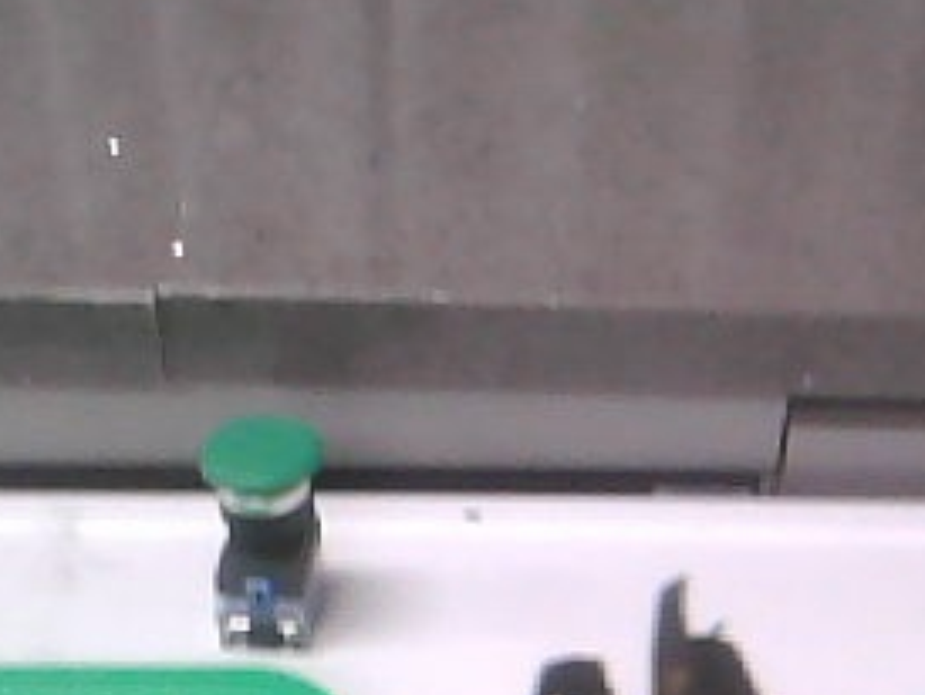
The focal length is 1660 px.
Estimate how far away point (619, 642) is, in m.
0.57
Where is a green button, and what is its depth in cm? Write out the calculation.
Pixel: (261, 450)
Edge pixels: (204, 455), (322, 455)
Size in the image = 322 − 204 = 118 px
Real size ≈ 3.7 cm
Depth = focal length × real size ÷ size in the image = 1660 × 3.7 ÷ 118 = 52.1 cm
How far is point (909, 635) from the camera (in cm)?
58.2
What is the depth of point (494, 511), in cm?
62.4
